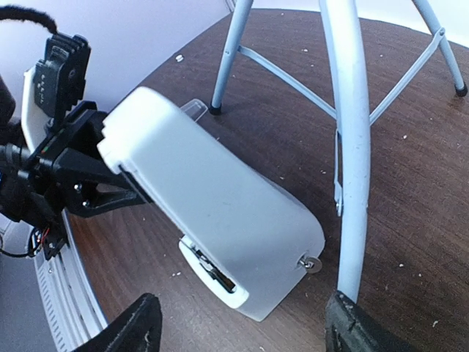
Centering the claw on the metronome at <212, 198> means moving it 1.3cm left and 3.4cm up.
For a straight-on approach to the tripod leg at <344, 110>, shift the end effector 4.3cm right and 7.3cm up.
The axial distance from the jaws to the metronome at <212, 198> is 3.2cm.
